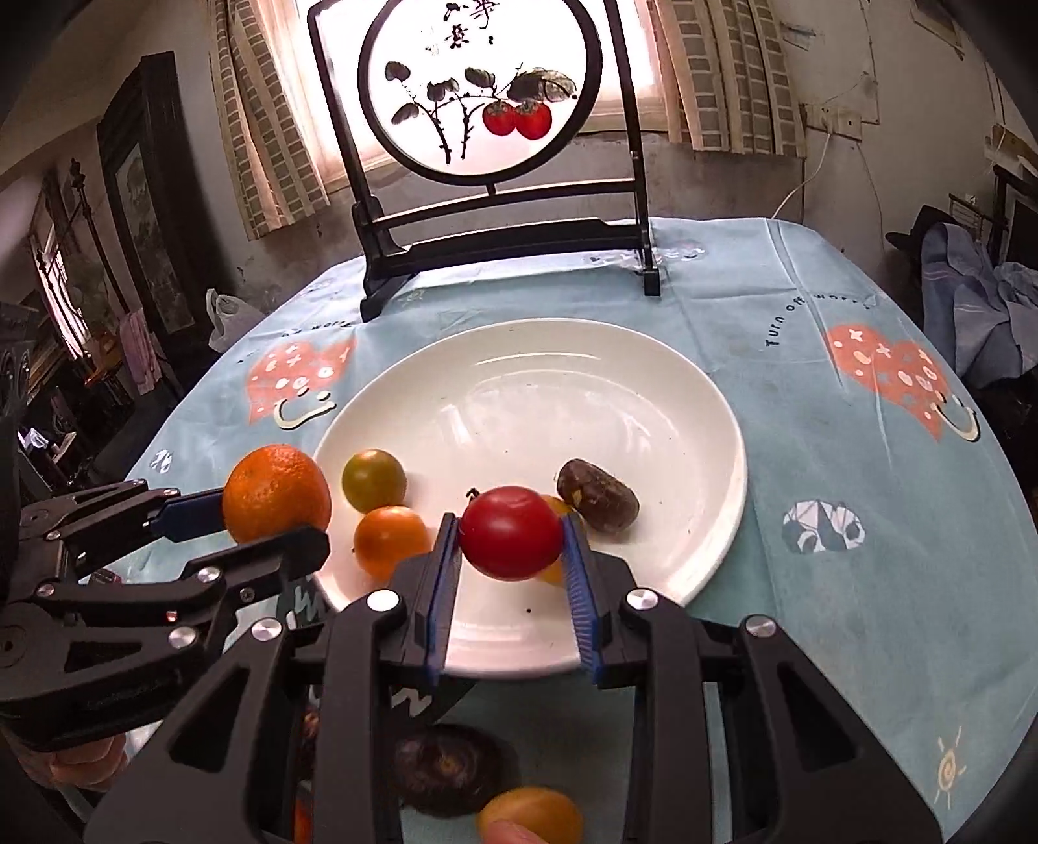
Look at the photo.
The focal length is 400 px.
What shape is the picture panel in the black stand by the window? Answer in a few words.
Round, like a disc
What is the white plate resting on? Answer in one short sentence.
The white plate is on a table covered with a light blue tablecloth.
Compare the depth of the red tomato seen at (x=511, y=533) and the dark date seen at (x=597, y=495); which is closer to the camera?
the red tomato
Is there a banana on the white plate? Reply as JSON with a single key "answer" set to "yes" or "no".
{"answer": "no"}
How wide should I open the fingers to get around the red tomato seen at (x=511, y=533)? A rough figure will do. Write numbers in words.
three centimetres
